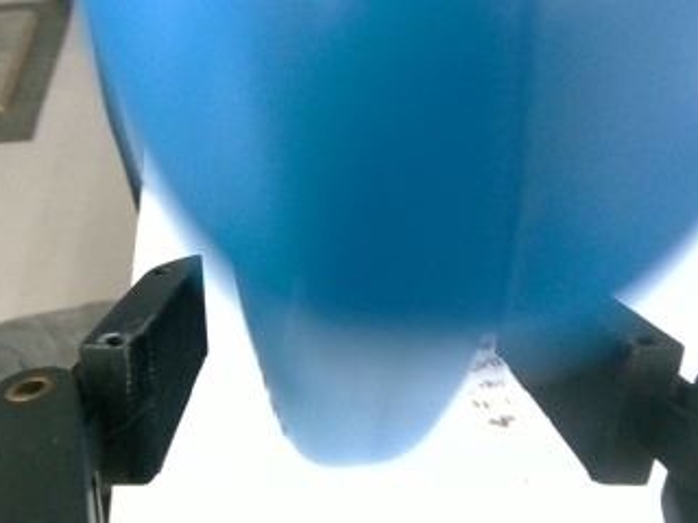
The spot at x=3, y=323 is how far from the camera (cm)? 42.3 cm
How far back from the lens is the spot at x=648, y=445 (cm)? 7.3 cm
Could you estimate how far the spot at x=49, y=197 is from the camera (cm)? 117.7 cm
Tell me which of the spot at x=197, y=445 and the spot at x=638, y=362 is more distant from the lens. the spot at x=197, y=445
Based on this photo, what's the distance between the spot at x=197, y=445 and the spot at x=648, y=445 (cm)? 26.8 cm
